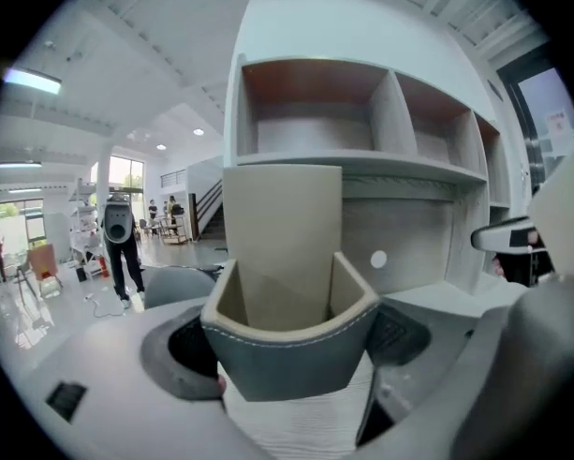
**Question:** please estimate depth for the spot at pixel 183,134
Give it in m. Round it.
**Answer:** 4.67

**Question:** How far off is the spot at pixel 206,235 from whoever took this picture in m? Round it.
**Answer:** 3.59

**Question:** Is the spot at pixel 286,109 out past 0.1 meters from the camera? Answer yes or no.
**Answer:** Yes

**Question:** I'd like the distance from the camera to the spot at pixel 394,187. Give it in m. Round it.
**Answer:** 0.30

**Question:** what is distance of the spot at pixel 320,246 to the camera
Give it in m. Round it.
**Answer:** 0.10

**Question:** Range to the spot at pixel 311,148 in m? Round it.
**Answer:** 0.31

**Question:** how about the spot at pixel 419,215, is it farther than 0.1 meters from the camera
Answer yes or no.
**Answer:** Yes

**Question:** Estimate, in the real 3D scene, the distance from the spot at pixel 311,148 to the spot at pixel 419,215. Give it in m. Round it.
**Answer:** 0.35

